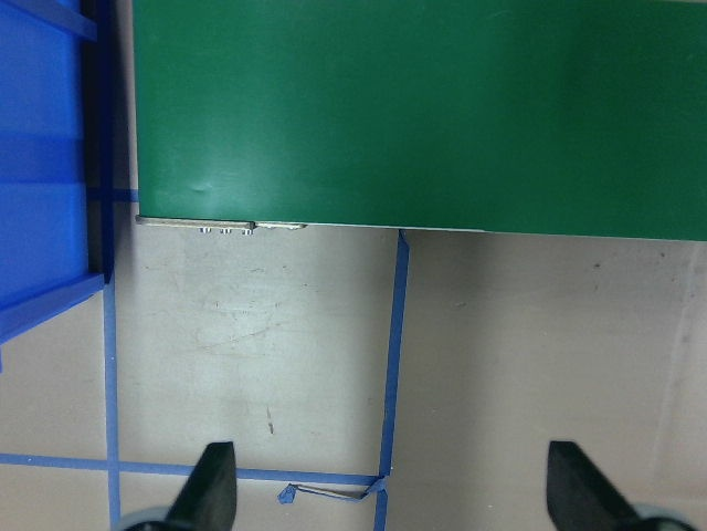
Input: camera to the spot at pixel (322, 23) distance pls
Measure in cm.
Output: It's about 32.1 cm away.
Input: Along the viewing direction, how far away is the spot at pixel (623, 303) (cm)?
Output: It's about 42.9 cm away.
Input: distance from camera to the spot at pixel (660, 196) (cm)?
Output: I'd estimate 34.2 cm.
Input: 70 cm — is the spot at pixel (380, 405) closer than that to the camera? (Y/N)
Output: Y
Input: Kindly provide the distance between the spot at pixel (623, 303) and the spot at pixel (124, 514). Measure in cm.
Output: Around 47.6 cm, point to point.
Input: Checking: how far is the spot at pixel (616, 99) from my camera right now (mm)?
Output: Close to 331 mm.
